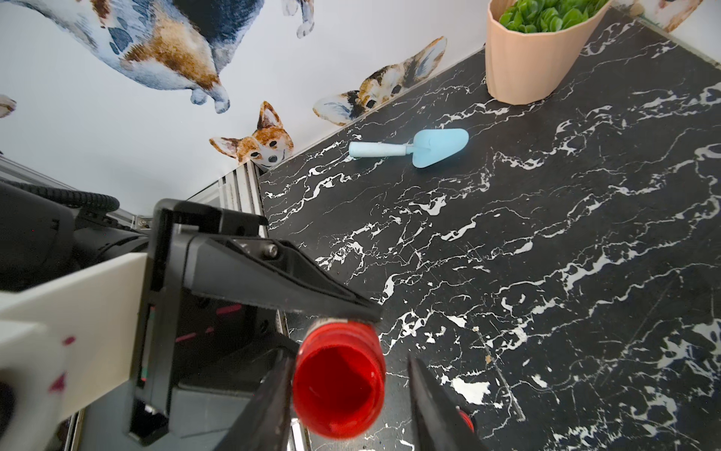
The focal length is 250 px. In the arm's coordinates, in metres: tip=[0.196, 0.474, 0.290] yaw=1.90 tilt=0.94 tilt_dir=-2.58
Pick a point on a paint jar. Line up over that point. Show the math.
Paint jar: pixel (338, 386)
Spot straight below the gripper: (351, 372)
Error right in the picture ≈ -0.005 m
Error up in the picture ≈ -0.005 m
Picture right, in the arm's axes = (cos(yaw), sin(yaw)) = (cos(1.90), sin(1.90)) = (-0.323, 0.946)
Picture up, in the arm's axes = (-sin(yaw), cos(yaw)) = (-0.946, -0.323)
Move = error right × picture right + error up × picture up = -0.005 × (-0.323, 0.946) + (-0.005) × (-0.946, -0.323) = (0.006, -0.003) m
Target = tip + move = (0.196, 0.474) + (0.006, -0.003) = (0.202, 0.471) m
Length of the move = √(0.006² + (-0.003)²) = 0.007 m
Lined up before moving (within 0.02 m)? 0.007 < 0.02, so yes
